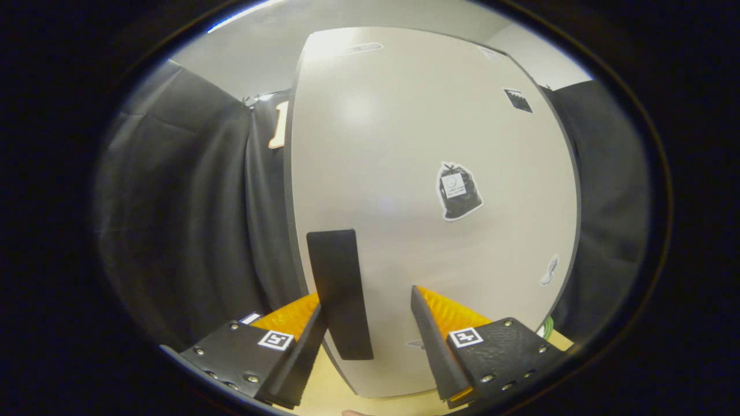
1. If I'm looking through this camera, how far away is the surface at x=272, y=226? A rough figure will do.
Approximately 73 centimeters
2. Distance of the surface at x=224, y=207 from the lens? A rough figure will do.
Approximately 63 centimeters
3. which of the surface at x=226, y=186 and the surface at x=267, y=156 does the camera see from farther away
The surface at x=267, y=156
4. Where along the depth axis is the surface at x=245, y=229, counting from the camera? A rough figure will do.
Approximately 70 centimeters
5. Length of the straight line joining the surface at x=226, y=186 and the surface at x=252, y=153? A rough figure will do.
Approximately 23 centimeters
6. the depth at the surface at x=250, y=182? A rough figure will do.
Approximately 73 centimeters
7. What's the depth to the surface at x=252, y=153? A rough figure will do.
Approximately 74 centimeters
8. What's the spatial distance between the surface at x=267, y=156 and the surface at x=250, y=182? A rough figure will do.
Approximately 16 centimeters
